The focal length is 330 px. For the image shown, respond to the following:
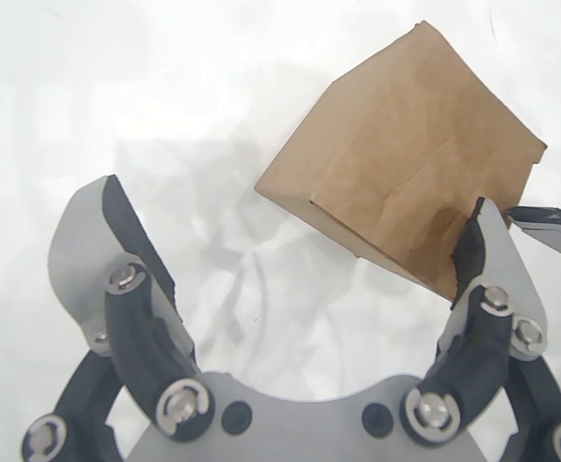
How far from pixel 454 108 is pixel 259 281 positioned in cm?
13.1

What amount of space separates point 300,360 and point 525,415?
0.144 m

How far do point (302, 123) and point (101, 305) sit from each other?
13.2 centimetres

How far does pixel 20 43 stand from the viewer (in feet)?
0.460

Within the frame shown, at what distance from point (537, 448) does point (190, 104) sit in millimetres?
176

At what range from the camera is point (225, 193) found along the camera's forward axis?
177 millimetres

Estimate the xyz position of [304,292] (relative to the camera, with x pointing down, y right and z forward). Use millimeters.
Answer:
(35, 14, 198)

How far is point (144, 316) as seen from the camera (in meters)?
0.074

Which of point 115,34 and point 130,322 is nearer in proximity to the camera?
point 130,322

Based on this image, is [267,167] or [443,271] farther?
[267,167]

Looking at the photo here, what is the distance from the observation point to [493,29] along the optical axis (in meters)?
0.207

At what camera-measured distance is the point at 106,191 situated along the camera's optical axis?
0.089 metres

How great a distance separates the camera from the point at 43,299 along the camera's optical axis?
163 mm

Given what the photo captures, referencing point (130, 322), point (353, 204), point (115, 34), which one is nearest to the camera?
point (130, 322)

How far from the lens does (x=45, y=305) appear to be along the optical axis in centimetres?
16.3

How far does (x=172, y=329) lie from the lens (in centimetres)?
8.1

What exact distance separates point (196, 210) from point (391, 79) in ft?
0.373

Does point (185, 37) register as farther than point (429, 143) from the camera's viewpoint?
Yes

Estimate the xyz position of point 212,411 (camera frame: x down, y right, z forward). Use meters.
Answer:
(0.031, -0.012, 0.062)

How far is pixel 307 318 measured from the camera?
0.661 ft

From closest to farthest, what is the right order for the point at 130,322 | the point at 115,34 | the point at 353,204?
the point at 130,322, the point at 353,204, the point at 115,34

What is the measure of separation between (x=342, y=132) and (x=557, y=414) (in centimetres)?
9.3

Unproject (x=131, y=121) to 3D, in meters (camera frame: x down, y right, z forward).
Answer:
(-0.053, -0.072, 0.159)
